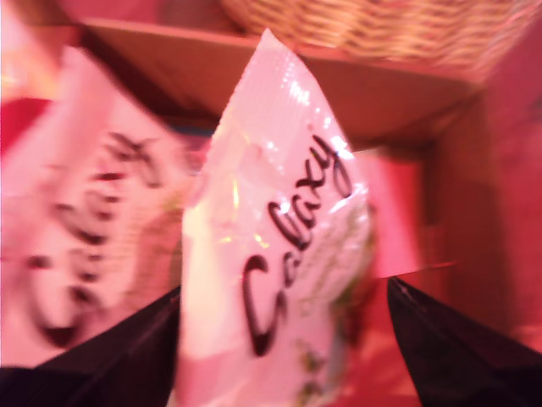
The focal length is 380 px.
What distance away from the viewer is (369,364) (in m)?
0.190

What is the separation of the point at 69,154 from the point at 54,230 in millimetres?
25

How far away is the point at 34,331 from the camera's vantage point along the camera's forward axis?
0.351ft

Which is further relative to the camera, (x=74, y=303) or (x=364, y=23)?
(x=364, y=23)

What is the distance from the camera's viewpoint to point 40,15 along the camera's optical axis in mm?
166

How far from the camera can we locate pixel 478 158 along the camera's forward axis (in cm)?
18.9

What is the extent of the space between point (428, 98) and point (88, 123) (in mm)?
160

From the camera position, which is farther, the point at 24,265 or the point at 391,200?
the point at 391,200

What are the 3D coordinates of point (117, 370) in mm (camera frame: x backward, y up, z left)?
(-84, -35, 35)

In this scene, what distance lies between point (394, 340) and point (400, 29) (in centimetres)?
15.1

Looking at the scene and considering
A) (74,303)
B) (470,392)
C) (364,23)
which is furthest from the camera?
(364,23)

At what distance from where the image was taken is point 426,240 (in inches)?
8.63

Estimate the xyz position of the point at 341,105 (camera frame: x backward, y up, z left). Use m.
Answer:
(-0.210, 0.056, -0.035)

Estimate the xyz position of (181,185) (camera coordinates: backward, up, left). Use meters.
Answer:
(-0.134, 0.008, 0.033)

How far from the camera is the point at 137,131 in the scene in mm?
140

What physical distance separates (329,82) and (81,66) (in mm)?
113

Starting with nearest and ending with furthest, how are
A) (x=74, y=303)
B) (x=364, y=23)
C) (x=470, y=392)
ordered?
(x=470, y=392)
(x=74, y=303)
(x=364, y=23)

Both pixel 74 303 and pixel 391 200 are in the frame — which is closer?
pixel 74 303

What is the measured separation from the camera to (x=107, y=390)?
0.080 metres

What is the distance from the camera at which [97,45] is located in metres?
0.179

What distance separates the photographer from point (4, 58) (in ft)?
0.403

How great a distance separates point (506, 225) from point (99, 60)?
20.4cm

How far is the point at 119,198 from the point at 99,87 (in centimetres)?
4.3
